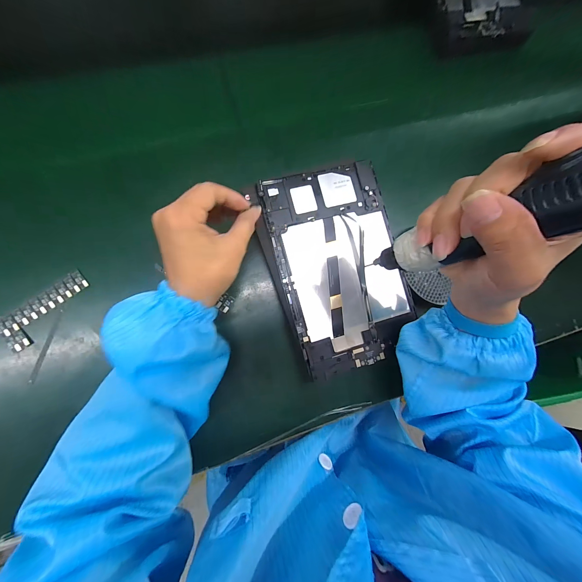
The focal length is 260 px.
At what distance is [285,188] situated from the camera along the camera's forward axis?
308mm

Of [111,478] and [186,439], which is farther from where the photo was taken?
[186,439]

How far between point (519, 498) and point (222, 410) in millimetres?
289

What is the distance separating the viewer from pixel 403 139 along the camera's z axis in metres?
0.372

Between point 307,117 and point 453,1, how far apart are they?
28.0 centimetres

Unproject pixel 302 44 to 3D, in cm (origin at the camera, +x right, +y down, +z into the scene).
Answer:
(1.6, -33.8, 35.5)

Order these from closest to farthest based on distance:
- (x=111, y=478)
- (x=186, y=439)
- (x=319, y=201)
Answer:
1. (x=111, y=478)
2. (x=186, y=439)
3. (x=319, y=201)

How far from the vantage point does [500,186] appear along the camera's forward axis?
0.140 metres

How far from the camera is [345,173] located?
321mm

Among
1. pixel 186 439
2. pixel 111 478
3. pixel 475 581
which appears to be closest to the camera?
pixel 475 581

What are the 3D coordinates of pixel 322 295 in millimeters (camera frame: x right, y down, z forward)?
(37, 6, 305)

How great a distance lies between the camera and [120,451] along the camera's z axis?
0.684ft

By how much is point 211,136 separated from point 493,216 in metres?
0.350

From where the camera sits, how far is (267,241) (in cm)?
30.3

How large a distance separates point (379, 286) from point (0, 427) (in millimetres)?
517

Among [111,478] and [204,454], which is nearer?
[111,478]

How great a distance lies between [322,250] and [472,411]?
0.769ft

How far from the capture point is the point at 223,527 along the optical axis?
20.0 cm

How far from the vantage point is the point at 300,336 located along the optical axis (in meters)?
0.298

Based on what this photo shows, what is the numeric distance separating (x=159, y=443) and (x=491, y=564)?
26.5cm

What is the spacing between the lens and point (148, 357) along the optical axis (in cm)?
19.4

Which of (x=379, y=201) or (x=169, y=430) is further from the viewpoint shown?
(x=379, y=201)

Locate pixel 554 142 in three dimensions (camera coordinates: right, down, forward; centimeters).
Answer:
(12.0, -6.7, 11.8)
